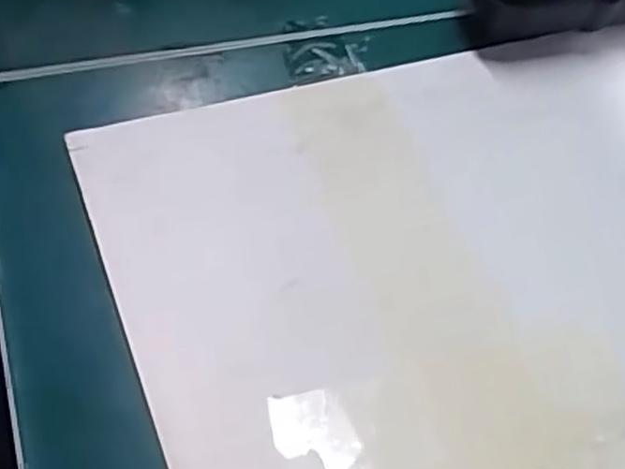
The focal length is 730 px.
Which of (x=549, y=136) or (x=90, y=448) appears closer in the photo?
(x=90, y=448)

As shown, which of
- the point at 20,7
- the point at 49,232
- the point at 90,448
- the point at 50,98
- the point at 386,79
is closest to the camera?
the point at 90,448

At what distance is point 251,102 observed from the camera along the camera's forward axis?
0.311 metres

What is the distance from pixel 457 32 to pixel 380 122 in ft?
0.257

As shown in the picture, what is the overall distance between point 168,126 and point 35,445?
13.6 centimetres

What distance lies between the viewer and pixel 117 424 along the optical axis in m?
0.223

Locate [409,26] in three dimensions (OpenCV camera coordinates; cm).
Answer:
(4.7, -10.0, 35.3)

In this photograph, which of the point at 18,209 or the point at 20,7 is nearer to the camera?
the point at 18,209

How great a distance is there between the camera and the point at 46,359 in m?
0.234

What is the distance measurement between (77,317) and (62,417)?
0.035 metres

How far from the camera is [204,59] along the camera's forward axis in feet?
1.062

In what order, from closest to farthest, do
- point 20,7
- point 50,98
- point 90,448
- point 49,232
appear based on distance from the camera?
1. point 90,448
2. point 49,232
3. point 50,98
4. point 20,7

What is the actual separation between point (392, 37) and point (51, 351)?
0.694 feet

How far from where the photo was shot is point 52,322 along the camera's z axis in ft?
0.792

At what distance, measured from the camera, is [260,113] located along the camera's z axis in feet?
1.008

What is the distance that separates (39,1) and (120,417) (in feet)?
1.280

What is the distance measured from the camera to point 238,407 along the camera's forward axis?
1.050 feet

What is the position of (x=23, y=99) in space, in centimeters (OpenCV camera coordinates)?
(-11.7, -5.5, 29.4)

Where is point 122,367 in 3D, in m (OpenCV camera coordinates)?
(-0.061, 0.043, 0.233)

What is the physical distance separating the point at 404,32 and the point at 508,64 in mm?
51

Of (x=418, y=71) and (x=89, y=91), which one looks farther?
(x=418, y=71)

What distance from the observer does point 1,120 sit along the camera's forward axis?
288mm

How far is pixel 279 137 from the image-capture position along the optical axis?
0.303 m
